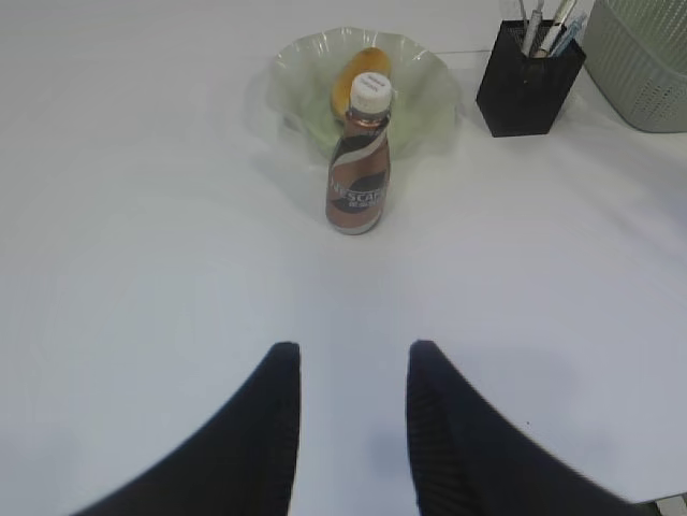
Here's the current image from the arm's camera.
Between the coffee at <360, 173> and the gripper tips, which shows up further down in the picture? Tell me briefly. The gripper tips are further down in the picture.
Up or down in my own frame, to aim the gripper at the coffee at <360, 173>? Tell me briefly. The gripper should go down.
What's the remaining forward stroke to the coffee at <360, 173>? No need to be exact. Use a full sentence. The forward offset of the coffee at <360, 173> from the gripper's fingertips along the gripper's pointing direction is 0.35 m.
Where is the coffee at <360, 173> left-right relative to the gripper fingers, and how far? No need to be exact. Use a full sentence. The left/right displacement of the coffee at <360, 173> relative to the tool tip is 0.01 m right.
